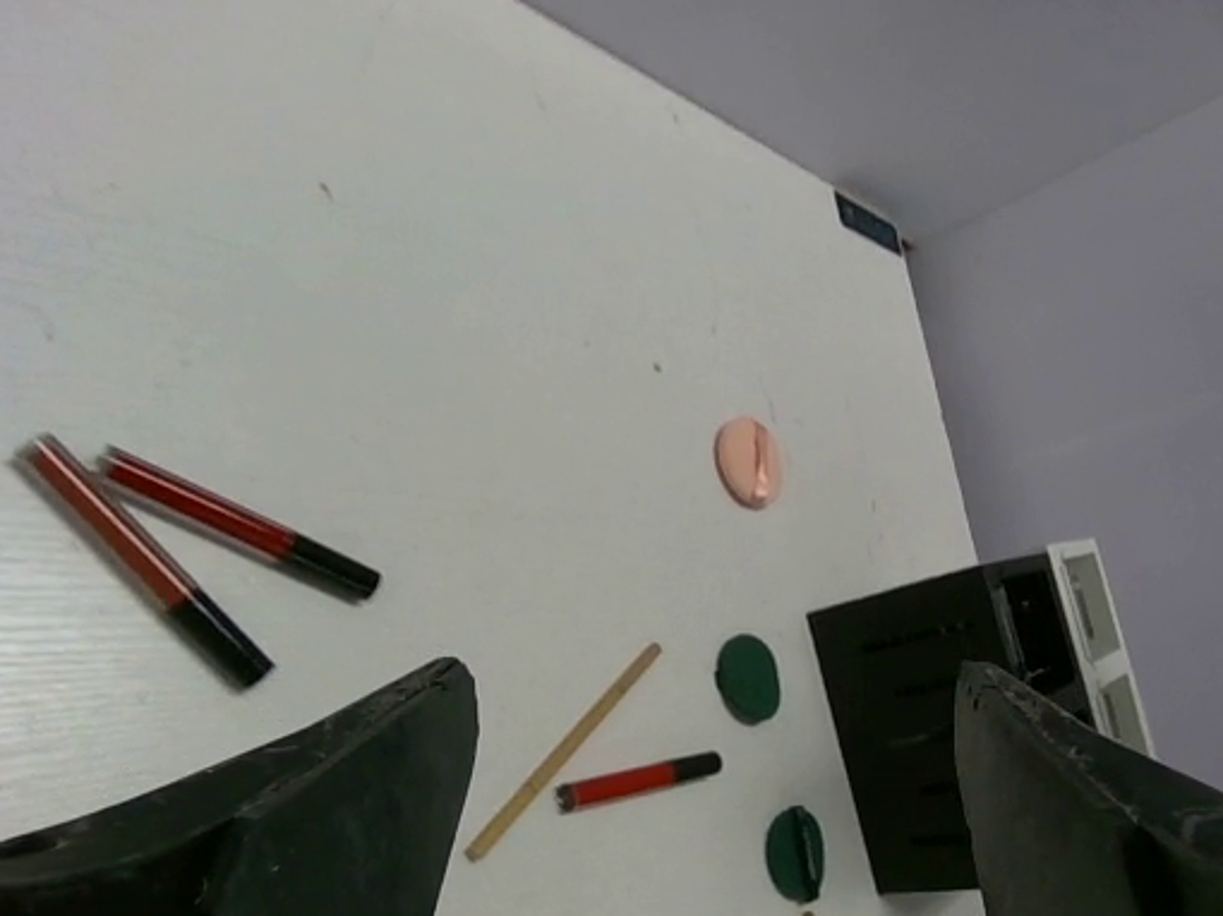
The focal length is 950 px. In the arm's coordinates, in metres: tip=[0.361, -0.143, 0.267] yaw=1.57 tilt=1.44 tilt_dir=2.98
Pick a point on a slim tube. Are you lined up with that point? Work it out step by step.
Slim tube: at (300, 555)
Spot straight below the gripper: (114, 860)
Gap right in the image ≈ 0.026 m
Gap up in the image ≈ 0.114 m
Image right, in the arm's axes = (cos(yaw), sin(yaw)) = (cos(1.57), sin(1.57)) = (0.001, 1.000)
Image up, in the arm's axes = (-sin(yaw), cos(yaw)) = (-1.000, 0.001)
Move = gap right × image right + gap up × image up = 0.026 × (0.001, 1.000) + 0.114 × (-1.000, 0.001) = (-0.114, 0.026) m
Goal = tip + move = (0.361, -0.143) + (-0.114, 0.026) = (0.247, -0.117) m
Distance to move = √((-0.114)² + 0.026²) = 0.117 m
Lined up (within 0.02 m)? 0.117 ≥ 0.02, so no
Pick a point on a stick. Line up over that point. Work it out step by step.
Stick: at (648, 655)
Spot straight below the gripper: (114, 860)
Gap right in the image ≈ 0.217 m
Gap up in the image ≈ 0.137 m
Image right, in the arm's axes = (cos(yaw), sin(yaw)) = (cos(1.57), sin(1.57)) = (0.001, 1.000)
Image up, in the arm's axes = (-sin(yaw), cos(yaw)) = (-1.000, 0.001)
Move = gap right × image right + gap up × image up = 0.217 × (0.001, 1.000) + 0.137 × (-1.000, 0.001) = (-0.137, 0.217) m
Goal = tip + move = (0.361, -0.143) + (-0.137, 0.217) = (0.224, 0.074) m
Distance to move = √((-0.137)² + 0.217²) = 0.257 m
Lined up before the move (within 0.02 m)? 0.257 ≥ 0.02, so no
